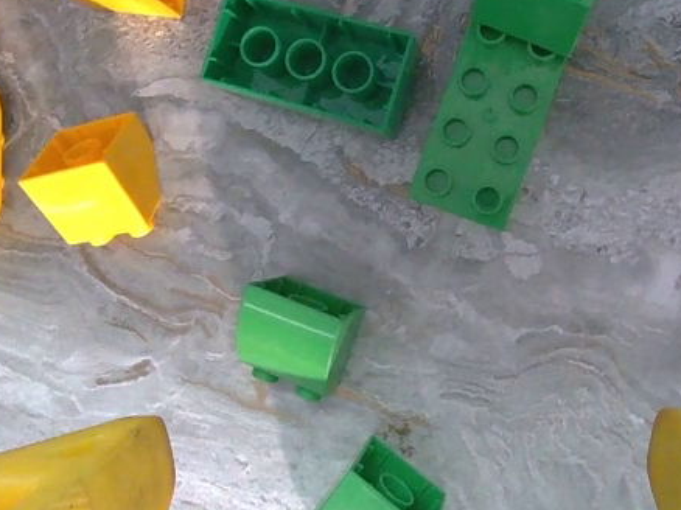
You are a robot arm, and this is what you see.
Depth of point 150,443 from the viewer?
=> 3.6 inches.
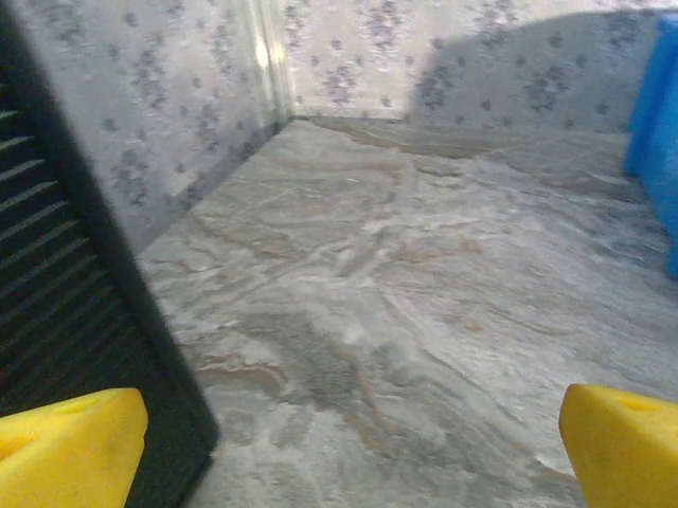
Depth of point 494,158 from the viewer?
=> 15.3 inches.
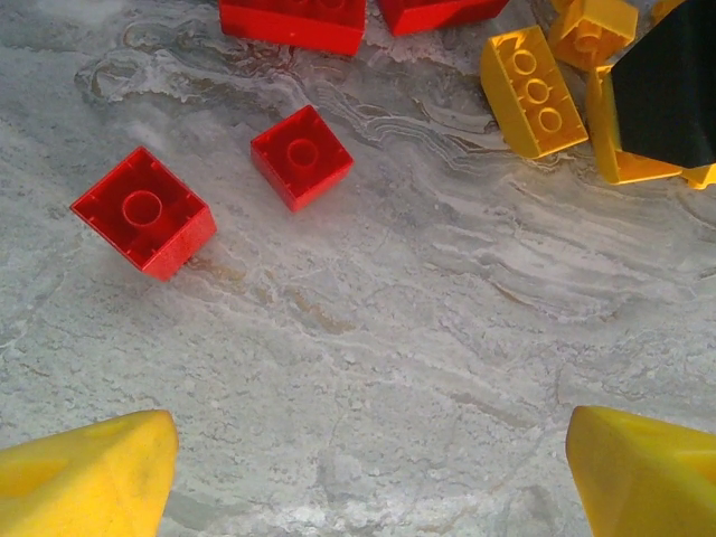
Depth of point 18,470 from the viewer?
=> 2.8 inches.
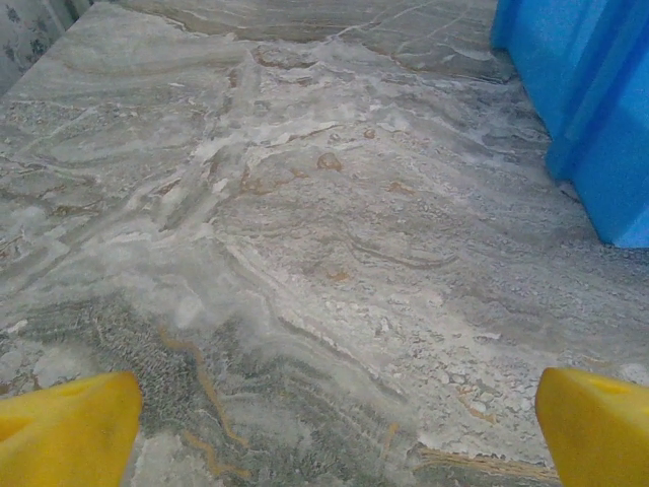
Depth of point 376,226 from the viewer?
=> 7.6 inches.
